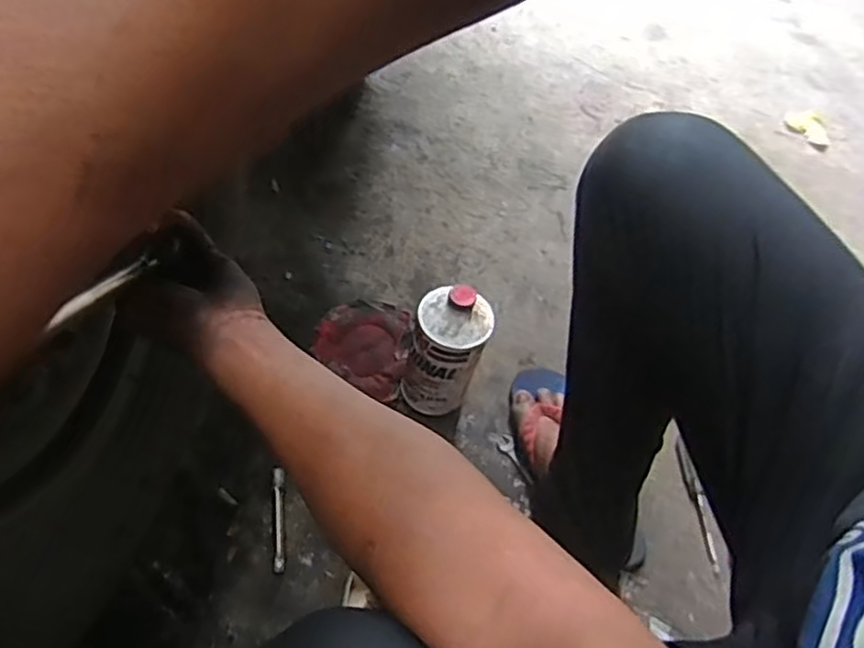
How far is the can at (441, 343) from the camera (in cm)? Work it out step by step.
Edges: (469, 286), (414, 413)
True span ≈ 17.1 cm
Apparent span = √((469 − 414)² + (413 − 286)²) = 138 px
Focal length ≈ 650 px
Distance = focal length × true span / apparent span = 650 × 17.1 / 138 = 80.5 cm
